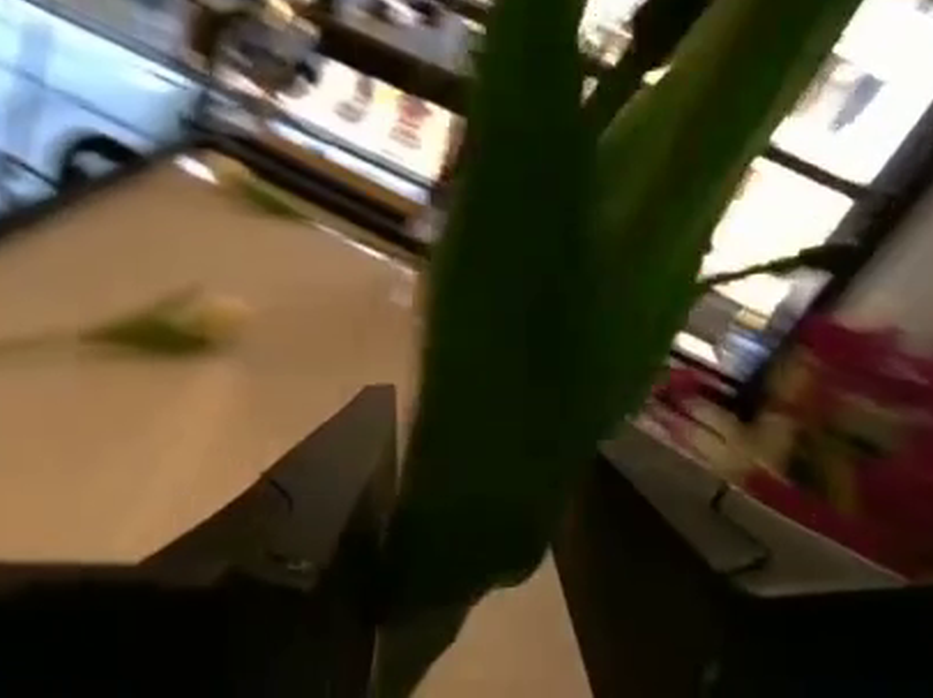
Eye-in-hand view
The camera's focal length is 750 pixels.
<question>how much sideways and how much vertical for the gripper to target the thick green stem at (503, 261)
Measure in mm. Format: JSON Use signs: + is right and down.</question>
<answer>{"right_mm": 2, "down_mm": -33}</answer>
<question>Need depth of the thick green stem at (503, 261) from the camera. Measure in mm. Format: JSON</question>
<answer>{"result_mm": 73}</answer>
